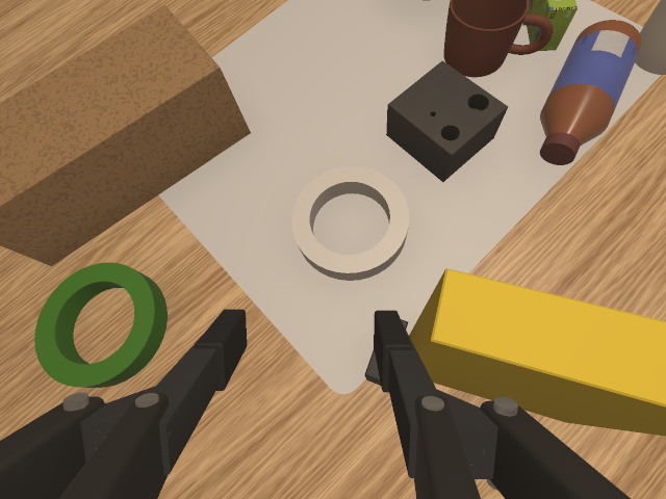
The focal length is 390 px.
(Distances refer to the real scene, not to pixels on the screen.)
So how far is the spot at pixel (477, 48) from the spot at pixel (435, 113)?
9.7 cm.

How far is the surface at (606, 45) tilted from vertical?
81°.

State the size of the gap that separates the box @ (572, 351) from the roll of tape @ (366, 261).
6.5 cm.

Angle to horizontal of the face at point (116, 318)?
0°.

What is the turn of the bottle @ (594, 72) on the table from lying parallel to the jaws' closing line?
61°.

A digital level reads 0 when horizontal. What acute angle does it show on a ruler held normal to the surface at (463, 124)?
89°.

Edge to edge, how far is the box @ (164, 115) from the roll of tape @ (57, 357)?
4.0 cm.

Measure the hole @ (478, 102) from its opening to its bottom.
2.0 cm.

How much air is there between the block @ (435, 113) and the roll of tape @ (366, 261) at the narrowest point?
4.6 cm.

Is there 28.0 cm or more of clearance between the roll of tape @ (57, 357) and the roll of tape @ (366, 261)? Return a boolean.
False

